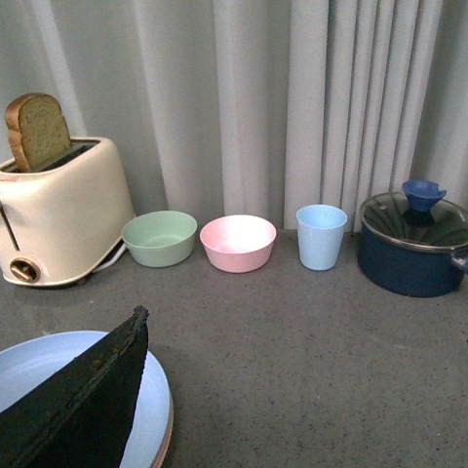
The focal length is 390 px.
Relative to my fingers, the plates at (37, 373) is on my left.
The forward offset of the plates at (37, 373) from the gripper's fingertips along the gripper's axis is 199 mm.
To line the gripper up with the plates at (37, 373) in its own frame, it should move 254 mm to the left and 253 mm down.
